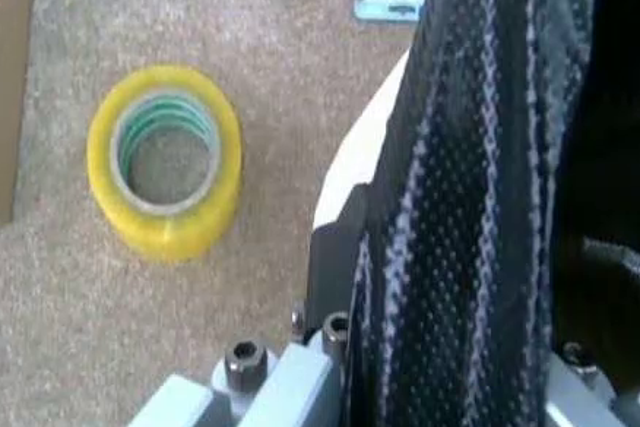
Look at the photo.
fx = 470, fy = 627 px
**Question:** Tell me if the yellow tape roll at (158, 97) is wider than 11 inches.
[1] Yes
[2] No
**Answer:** [2] No

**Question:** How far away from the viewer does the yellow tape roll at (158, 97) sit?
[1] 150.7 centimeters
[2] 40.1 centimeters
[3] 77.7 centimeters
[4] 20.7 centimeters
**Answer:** [2] 40.1 centimeters

